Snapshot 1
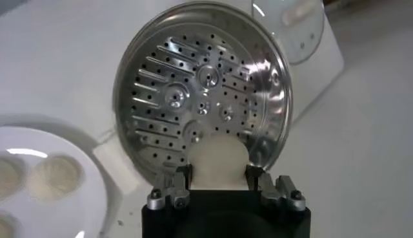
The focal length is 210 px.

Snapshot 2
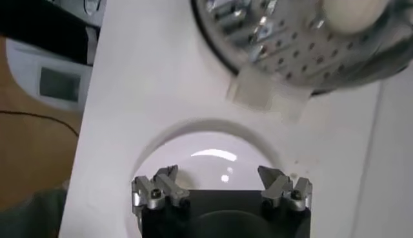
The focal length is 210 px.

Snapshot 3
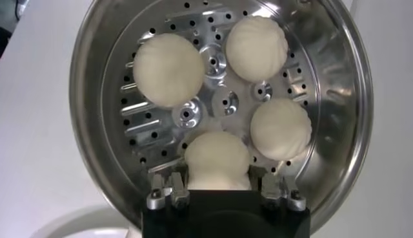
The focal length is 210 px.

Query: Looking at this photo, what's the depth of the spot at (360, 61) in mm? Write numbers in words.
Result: two hundred thirty-four millimetres
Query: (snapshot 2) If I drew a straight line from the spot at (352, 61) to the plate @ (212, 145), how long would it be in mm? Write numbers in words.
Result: two hundred sixty-eight millimetres
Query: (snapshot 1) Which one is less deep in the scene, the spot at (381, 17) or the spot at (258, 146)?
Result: the spot at (258, 146)
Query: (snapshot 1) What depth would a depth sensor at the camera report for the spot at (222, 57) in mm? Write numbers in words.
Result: four hundred millimetres
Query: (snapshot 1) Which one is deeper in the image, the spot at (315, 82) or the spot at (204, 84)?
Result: the spot at (315, 82)
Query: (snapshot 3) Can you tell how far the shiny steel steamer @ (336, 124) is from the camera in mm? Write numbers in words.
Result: two hundred sixty-seven millimetres
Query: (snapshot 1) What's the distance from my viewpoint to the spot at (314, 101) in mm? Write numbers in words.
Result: seven hundred thirteen millimetres
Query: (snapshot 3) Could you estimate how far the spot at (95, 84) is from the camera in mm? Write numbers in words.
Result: one hundred ninety-six millimetres
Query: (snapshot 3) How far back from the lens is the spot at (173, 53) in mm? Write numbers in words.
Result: two hundred thirteen millimetres
